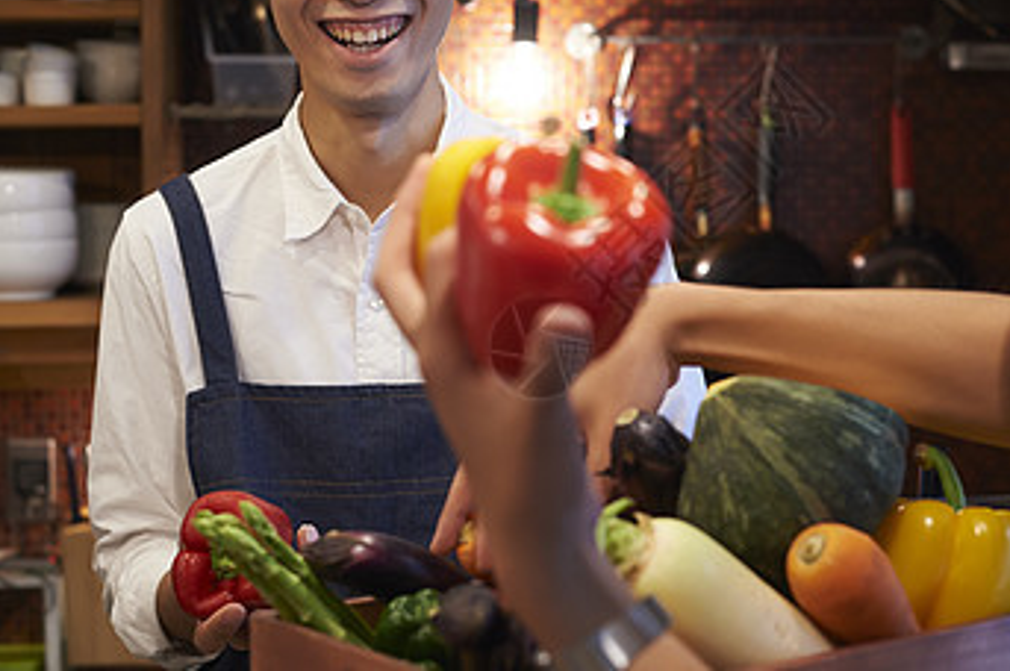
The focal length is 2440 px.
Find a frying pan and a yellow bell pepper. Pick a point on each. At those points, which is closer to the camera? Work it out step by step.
Frying pan: pixel (761, 239), depth: about 399.9 cm
Yellow bell pepper: pixel (958, 551), depth: about 167.2 cm
Comparison: 167.2 < 399.9
Closer: yellow bell pepper
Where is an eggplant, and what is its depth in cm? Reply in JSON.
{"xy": [381, 563], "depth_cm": 161.9}
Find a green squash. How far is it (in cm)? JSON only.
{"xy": [787, 466], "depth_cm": 163.7}
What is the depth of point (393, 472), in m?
2.262
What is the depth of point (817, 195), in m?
4.202
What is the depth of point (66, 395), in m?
3.986
